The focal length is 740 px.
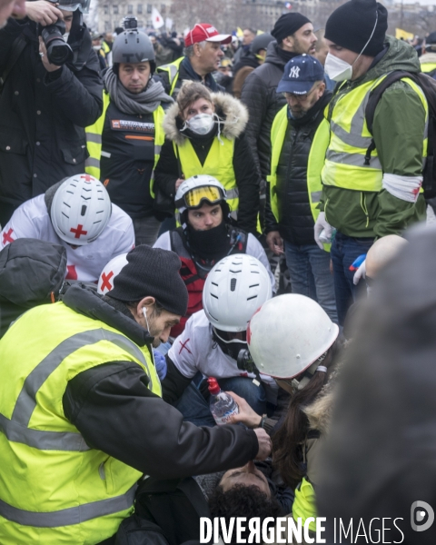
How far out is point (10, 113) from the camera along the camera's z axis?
16.0 feet

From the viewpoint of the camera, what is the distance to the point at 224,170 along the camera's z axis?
17.1 ft

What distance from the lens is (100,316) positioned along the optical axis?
2.65 meters

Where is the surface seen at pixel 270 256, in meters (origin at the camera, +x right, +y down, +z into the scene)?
(0.48, -0.14, 6.69)

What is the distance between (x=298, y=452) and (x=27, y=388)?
101cm

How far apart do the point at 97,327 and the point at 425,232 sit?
6.40ft

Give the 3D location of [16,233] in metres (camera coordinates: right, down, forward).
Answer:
(-1.21, -0.23, 4.43)

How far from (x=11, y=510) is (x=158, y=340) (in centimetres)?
88

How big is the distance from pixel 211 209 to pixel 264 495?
2.17 m

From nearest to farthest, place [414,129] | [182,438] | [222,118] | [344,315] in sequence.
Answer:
[182,438] < [414,129] < [344,315] < [222,118]

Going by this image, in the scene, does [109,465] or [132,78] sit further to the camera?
[132,78]

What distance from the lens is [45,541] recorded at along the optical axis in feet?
8.30

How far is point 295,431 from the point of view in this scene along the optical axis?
2664 mm

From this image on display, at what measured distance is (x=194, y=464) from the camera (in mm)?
2629

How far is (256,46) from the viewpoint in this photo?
9.23 meters

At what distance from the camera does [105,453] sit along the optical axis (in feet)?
8.70

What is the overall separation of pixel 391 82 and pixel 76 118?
6.98 ft

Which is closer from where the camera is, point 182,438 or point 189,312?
point 182,438

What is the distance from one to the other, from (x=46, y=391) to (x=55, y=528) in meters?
0.49

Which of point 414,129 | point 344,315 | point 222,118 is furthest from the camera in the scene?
point 222,118

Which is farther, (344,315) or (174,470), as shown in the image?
(344,315)

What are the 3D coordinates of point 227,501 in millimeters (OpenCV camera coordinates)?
(38, 918, 2941)

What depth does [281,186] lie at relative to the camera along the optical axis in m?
5.01
